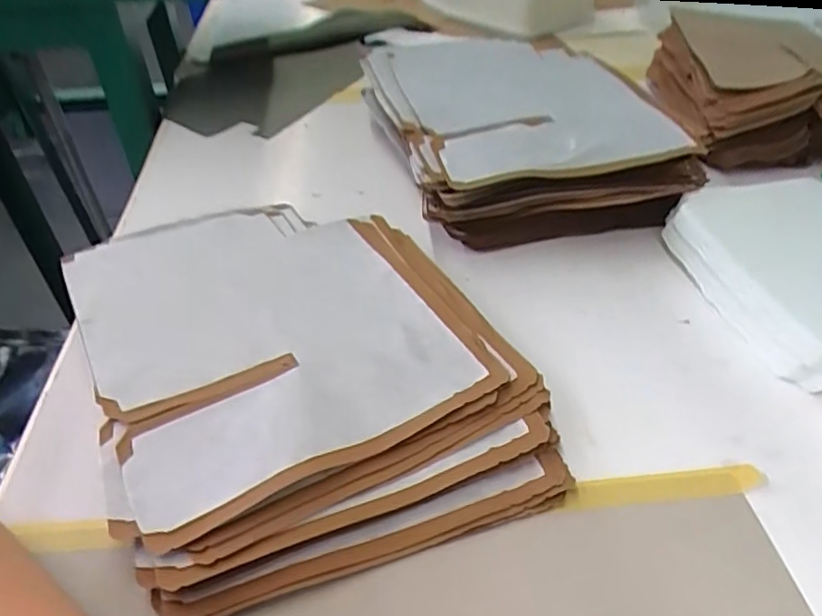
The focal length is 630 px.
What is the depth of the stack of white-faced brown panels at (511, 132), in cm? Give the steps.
Endpoints: (414, 182), (700, 147)
Actual size ≈ 24.0 cm
Apparent size = √((700 − 414)² + (182 − 147)²) = 288 px
Depth = focal length × actual size / apparent size = 630 × 24.0 / 288 = 52.5 cm
